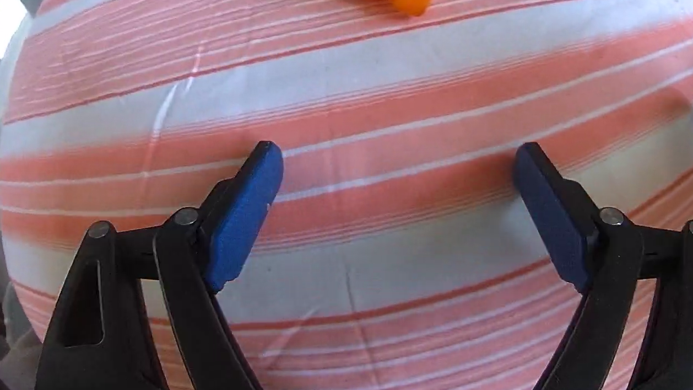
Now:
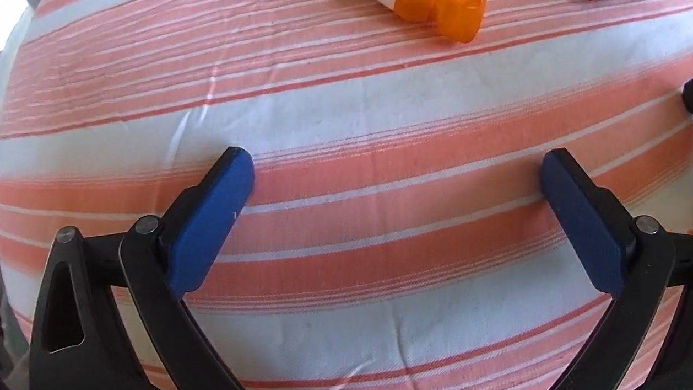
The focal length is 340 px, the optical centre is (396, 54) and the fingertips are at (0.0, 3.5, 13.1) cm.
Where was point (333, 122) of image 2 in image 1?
[297, 87]
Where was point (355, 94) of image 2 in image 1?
[317, 62]
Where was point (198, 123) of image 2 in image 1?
[184, 93]
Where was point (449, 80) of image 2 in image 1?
[402, 49]
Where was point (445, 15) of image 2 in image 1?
out of view
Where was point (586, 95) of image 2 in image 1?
[535, 63]
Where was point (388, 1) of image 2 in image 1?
out of view
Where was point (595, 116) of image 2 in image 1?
[543, 82]
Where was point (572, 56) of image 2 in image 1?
[523, 28]
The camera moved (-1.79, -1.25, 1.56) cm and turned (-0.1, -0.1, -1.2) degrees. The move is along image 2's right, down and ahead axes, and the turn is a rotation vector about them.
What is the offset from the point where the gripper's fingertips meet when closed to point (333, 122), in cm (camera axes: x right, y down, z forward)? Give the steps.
In image 1: (297, 87)
Lens distortion: small
With the camera's turn undone = (297, 87) rotated by (0.1, 0.1, 1.2) degrees = (297, 84)
Parallax in y = 84 − 122 = -38 px
Pixels from centre = 84 − 54 = 30 px
Depth = (focal length × move down − pixels from centre × move ahead) ÷ parallax = (340 × (-1.25) − 30 × 1.56) ÷ (-38) = (-425 − 46.8) ÷ (-38) = -471.8 ÷ (-38) = 12.4 cm
Right of the camera ≈ -2.4 cm
Down from the camera ≈ 2.6 cm
From the fingertips = (right, down, depth) − fingertips = (-2.4, 2.6, 12.4) − (0.0, 3.5, 13.1) = (-2.4, -0.9, -0.7) cm
If I closed now, would that point be between the fingertips? maybe
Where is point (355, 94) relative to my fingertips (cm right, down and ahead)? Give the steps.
In image 1: (317, 62)
Lens distortion: small
With the camera's turn undone = (317, 62) rotated by (0.1, 0.1, 1.2) degrees = (317, 60)
Parallax in x = 317 − 355 = -38 px
Pixels from centre = 317 − 396 = -79 px
Depth = (focal length × move right − pixels from centre × move ahead) ÷ parallax = (340 × (-1.79) − (-79) × 1.56) ÷ (-38) = (-608.6 − (-123.24)) ÷ (-38) = -485.36 ÷ (-38) = 12.8 cm
Right of the camera = (x − centre x) × depth ÷ focal length = (355 − 396) × 12.8 ÷ 340 = -1.5 cm
Down from the camera = (y − centre y) × depth ÷ focal length = (94 − 54) × 12.8 ÷ 340 = 1.5 cm
From the fingertips = (right, down, depth) − fingertips = (-1.5, 1.5, 12.8) − (0.0, 3.5, 13.1) = (-1.5, -2.0, -0.3) cm
If I closed now, would that point be between the fingertips? no
